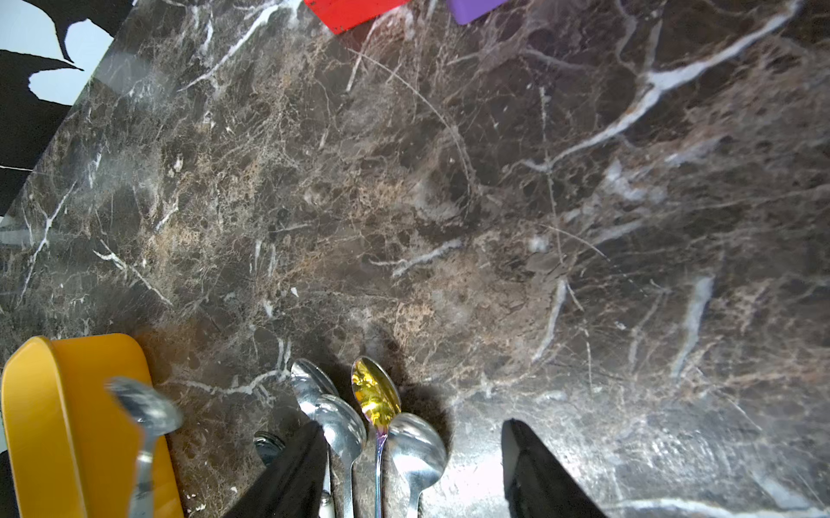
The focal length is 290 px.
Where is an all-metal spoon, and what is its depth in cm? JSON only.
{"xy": [416, 445], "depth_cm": 16.0}
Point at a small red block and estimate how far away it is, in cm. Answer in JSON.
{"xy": [350, 18], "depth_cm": 18.1}
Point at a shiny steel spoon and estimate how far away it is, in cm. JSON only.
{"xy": [373, 387], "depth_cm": 16.8}
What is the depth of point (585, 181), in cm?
14.0
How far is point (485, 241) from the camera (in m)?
0.160
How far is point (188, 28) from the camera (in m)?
0.259
